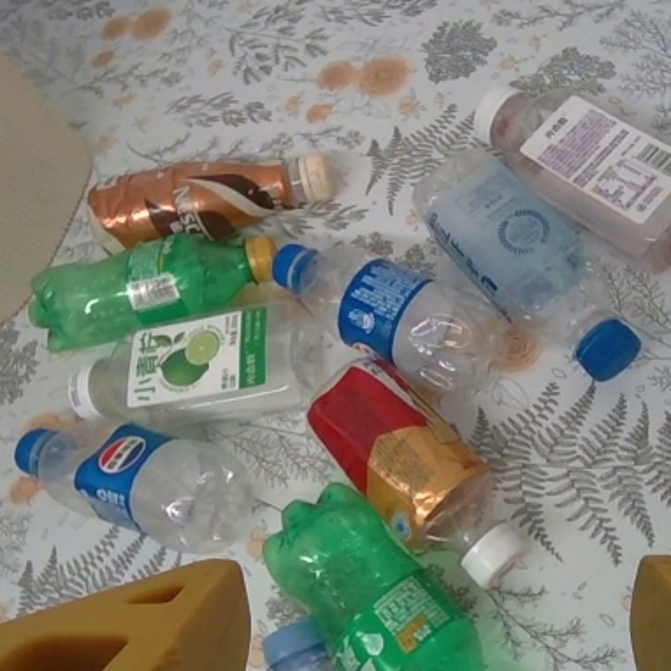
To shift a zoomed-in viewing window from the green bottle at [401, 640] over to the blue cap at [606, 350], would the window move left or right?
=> right
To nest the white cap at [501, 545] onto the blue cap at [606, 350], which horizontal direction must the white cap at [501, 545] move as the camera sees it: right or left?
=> right
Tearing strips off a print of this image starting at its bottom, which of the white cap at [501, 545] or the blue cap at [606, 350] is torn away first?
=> the white cap
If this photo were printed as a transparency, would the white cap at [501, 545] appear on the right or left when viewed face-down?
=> left
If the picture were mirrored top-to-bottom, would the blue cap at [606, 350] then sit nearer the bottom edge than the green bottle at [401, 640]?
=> yes
